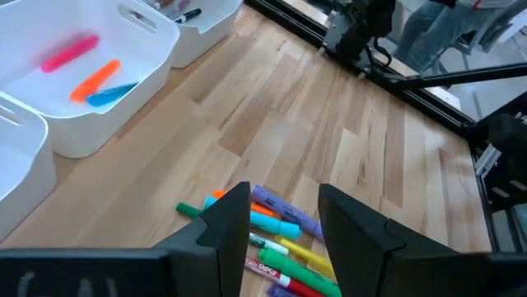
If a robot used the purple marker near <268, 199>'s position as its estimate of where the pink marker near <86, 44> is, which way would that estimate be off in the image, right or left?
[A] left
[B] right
B
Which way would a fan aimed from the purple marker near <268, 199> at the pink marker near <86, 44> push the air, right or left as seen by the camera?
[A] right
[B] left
B
